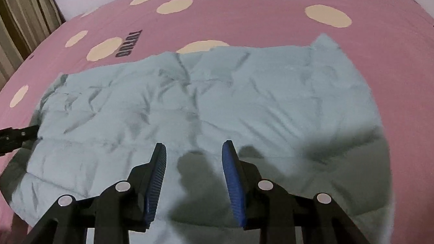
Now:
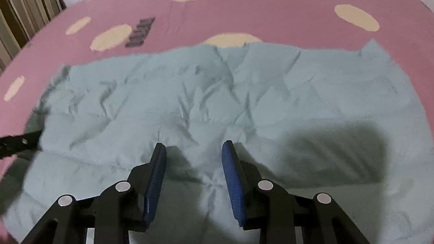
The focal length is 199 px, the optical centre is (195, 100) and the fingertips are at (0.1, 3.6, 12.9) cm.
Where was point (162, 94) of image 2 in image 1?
[132, 92]
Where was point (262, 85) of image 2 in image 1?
[211, 81]
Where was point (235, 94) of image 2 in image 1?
[186, 89]
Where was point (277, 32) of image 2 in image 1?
[244, 37]
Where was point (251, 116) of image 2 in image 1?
[196, 105]
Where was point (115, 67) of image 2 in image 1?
[103, 73]
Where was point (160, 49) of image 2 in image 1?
[142, 57]
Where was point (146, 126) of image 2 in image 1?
[119, 115]
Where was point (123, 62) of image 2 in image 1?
[109, 69]
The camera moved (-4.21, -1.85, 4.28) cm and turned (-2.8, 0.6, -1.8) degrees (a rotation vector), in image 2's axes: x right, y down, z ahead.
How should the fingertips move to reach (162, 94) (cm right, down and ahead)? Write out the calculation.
Same point in image 1: (132, 92)
Lens distortion: too large to triangulate
Depth by eye ≈ 17.3 cm
Right of the camera = (x - centre x) * depth / focal length = (162 - 195) * 17.3 / 199 = -2.9 cm
Down from the camera = (y - centre y) * depth / focal length = (94 - 100) * 17.3 / 199 = -0.5 cm
From the fingertips = (right, down, depth) - fingertips = (-2.9, -0.5, 17.3) - (0.1, 3.6, 12.9) = (-3.0, -4.1, 4.4) cm
Would closing now pinch that exact spot? no
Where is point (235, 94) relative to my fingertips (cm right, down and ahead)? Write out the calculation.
Same point in image 1: (186, 89)
Lens distortion: small
Without the rotation = (186, 89) rotated by (2.8, -0.6, 1.8) degrees = (184, 79)
Disparity in x = 184 - 235 = -51 px
Pixels from centre = 184 - 195 = -11 px
Depth = (focal length * move right - pixels from centre * move ahead) / disparity = (199 * (-4.21) - (-11) * 4.28) / (-51) = (-837.79 - (-47.08)) / (-51) = -790.71 / (-51) = 15.5 cm
Right of the camera = (x - centre x) * depth / focal length = (235 - 195) * 15.5 / 199 = 3.1 cm
Down from the camera = (y - centre y) * depth / focal length = (94 - 100) * 15.5 / 199 = -0.5 cm
From the fingertips = (right, down, depth) - fingertips = (3.1, -0.5, 15.5) - (0.1, 3.6, 12.9) = (3.0, -4.1, 2.6) cm
Would closing now pinch that exact spot? no
